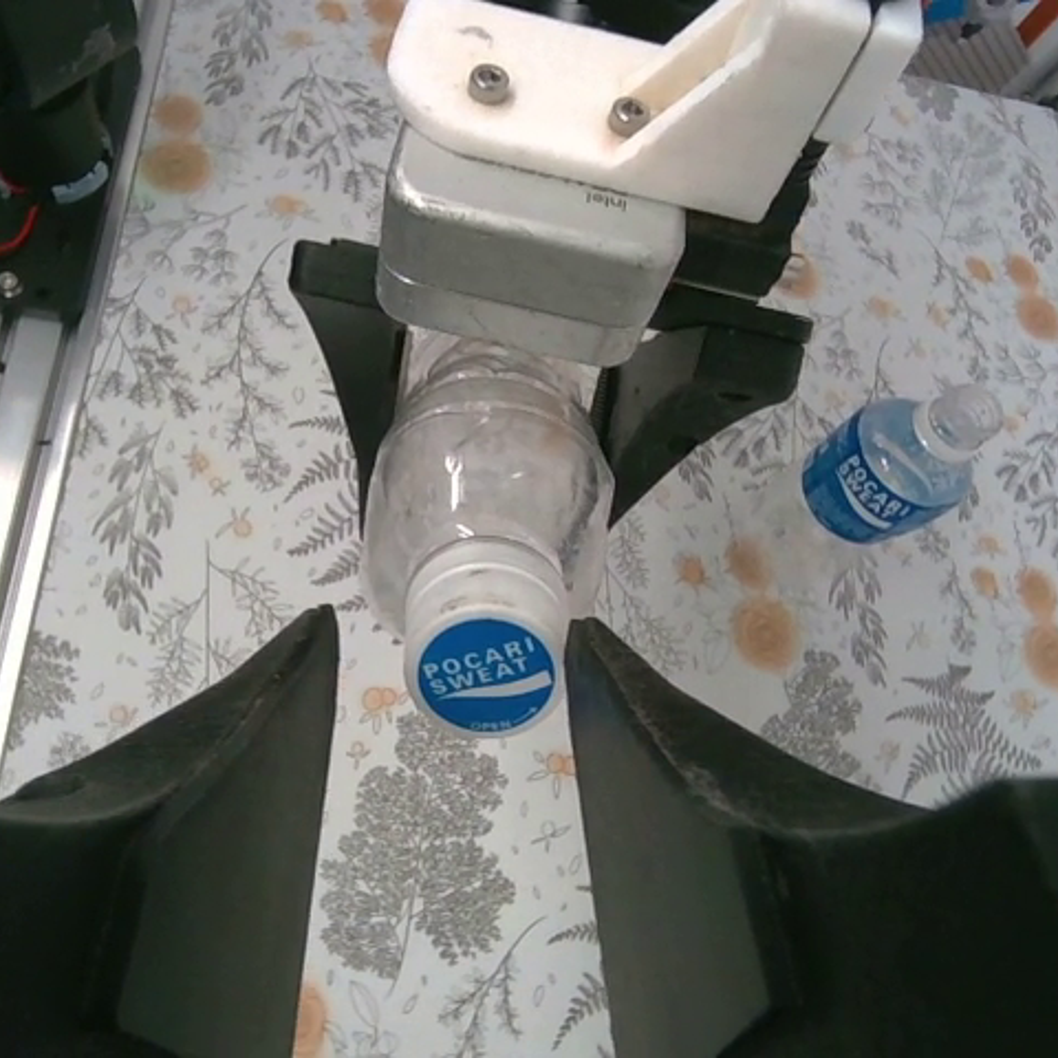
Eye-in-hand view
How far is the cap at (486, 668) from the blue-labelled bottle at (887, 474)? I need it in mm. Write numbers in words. three hundred eleven millimetres
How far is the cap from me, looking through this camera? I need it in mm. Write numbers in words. one hundred fifty-three millimetres
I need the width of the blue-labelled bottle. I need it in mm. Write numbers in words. sixty millimetres
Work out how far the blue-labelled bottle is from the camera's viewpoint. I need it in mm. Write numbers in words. three hundred ninety-four millimetres
